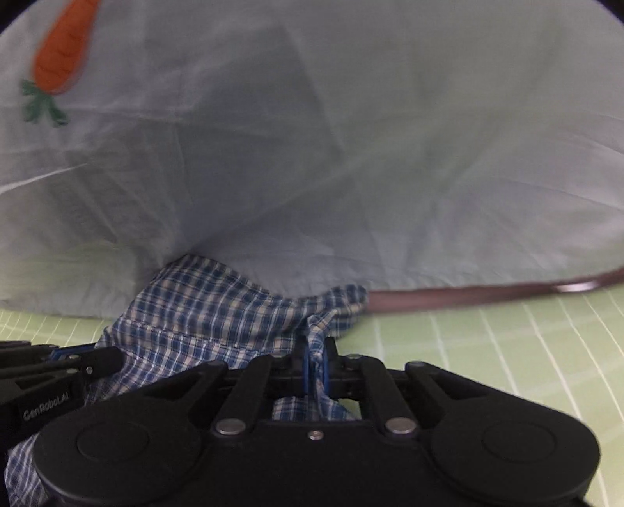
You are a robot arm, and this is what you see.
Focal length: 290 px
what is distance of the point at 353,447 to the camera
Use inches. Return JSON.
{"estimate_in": 2.0}
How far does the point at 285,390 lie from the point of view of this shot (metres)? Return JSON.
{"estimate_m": 0.089}
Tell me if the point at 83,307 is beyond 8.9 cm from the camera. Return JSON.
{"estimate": true}
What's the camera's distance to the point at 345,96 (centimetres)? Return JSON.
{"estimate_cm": 9.1}
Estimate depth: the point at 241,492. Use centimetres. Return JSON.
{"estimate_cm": 3.7}
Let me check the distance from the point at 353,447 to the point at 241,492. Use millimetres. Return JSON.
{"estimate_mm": 23}
